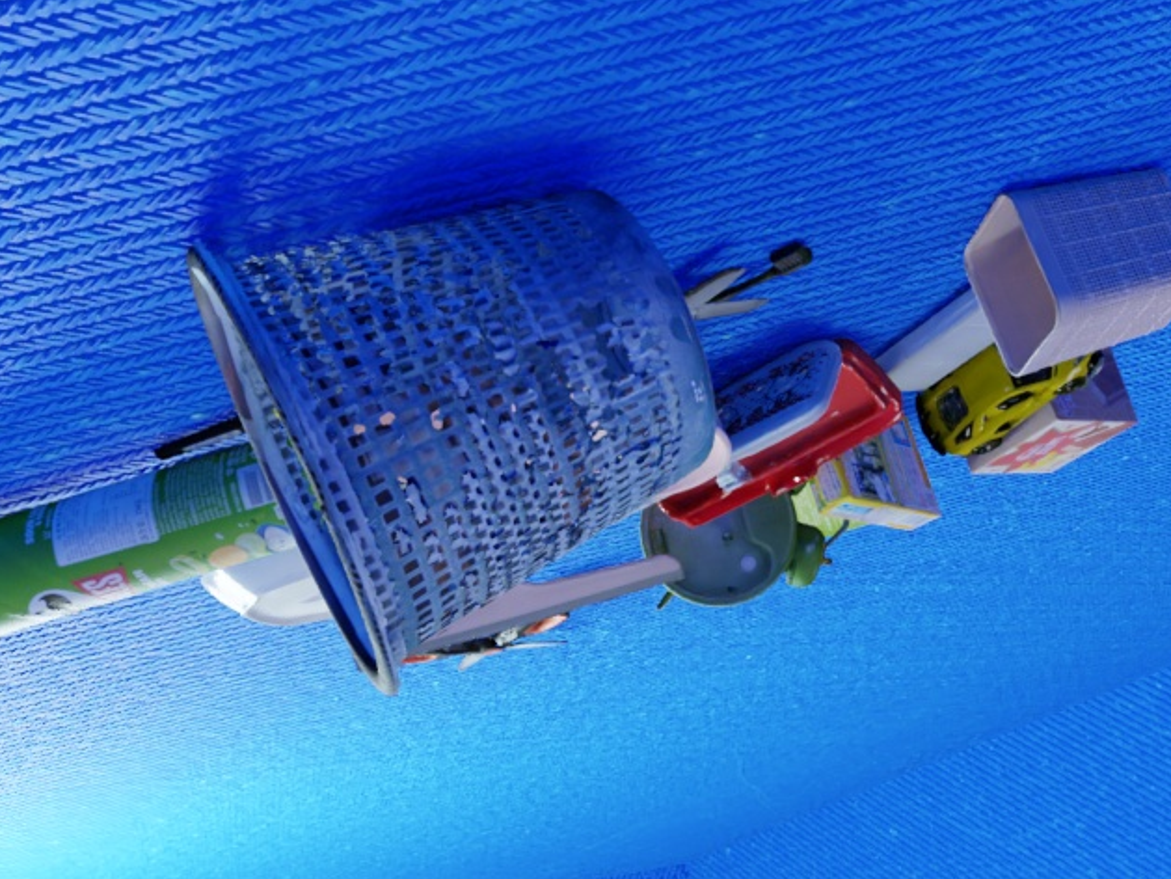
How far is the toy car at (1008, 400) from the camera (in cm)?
119.3
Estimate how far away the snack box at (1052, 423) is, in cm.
126.0
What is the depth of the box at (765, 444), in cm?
115.2
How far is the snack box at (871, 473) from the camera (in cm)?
126.1
